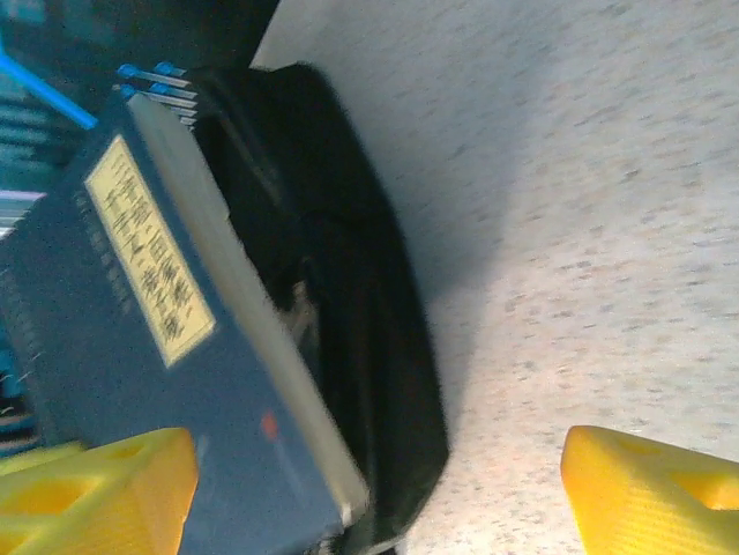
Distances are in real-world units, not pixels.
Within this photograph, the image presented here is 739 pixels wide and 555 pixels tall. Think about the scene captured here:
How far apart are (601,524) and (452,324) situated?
0.199m

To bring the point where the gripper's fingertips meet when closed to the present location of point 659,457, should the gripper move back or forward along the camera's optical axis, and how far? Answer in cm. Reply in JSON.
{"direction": "back", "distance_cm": 1.9}

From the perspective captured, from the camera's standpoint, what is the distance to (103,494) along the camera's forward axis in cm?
6.5

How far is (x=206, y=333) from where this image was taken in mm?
165

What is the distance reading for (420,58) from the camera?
0.958ft

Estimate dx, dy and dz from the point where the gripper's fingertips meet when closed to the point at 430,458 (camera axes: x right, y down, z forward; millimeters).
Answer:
(34, 71, 178)

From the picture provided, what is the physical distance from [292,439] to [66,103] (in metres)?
0.632

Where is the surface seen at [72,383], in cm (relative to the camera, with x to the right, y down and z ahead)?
(-13.5, 4.6, 20.3)

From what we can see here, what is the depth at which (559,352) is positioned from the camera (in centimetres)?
21.8

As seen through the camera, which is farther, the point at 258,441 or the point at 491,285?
the point at 491,285

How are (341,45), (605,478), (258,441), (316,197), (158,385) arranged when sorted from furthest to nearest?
(341,45) > (316,197) > (158,385) > (258,441) > (605,478)

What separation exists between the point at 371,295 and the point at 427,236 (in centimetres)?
5.9

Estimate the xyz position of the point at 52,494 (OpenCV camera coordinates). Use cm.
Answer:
(-5.1, 3.4, 7.2)

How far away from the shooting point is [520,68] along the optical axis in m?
0.230

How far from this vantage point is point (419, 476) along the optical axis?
0.268 m

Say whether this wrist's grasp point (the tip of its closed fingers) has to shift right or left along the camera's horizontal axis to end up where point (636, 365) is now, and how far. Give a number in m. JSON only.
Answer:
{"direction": "right", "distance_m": 0.110}

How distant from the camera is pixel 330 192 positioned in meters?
0.298

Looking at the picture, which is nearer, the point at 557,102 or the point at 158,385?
the point at 158,385

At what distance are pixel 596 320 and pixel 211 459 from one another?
17.1cm

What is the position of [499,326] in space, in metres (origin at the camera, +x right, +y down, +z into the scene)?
(0.070, 0.024, 0.248)

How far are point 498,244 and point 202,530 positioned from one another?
0.628 feet

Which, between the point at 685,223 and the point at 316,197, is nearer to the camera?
the point at 685,223

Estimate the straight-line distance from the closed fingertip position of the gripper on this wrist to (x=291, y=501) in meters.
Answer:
0.073

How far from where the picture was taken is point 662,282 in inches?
7.05

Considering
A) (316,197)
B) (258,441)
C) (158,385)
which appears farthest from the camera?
(316,197)

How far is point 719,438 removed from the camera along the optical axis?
165 millimetres

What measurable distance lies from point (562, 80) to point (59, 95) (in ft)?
2.015
